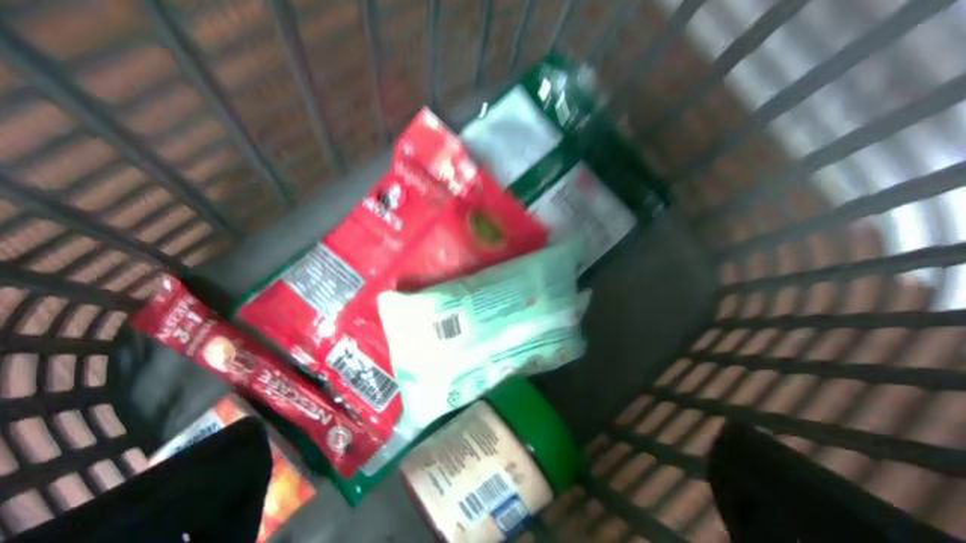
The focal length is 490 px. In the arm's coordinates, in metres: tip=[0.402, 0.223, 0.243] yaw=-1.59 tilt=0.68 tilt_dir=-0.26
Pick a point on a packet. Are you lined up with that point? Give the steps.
Packet: at (483, 326)
Where the gripper would land if lowered straight down: (419, 397)
Error right in the image ≈ 0.033 m
Error up in the image ≈ 0.040 m
Image right, in the arm's axes = (cos(yaw), sin(yaw)) = (cos(-1.59), sin(-1.59)) = (-0.019, -1.000)
Image up, in the arm's axes = (-sin(yaw), cos(yaw)) = (1.000, -0.019)
Move = error right × image right + error up × image up = 0.033 × (-0.019, -1.000) + 0.040 × (1.000, -0.019) = (0.039, -0.034) m
New position = tip + move = (0.402, 0.223) + (0.039, -0.034) = (0.441, 0.189) m
Distance to move = √(0.039² + (-0.034)²) = 0.052 m
Lined up (within 0.02 m)? 0.052 ≥ 0.02, so no
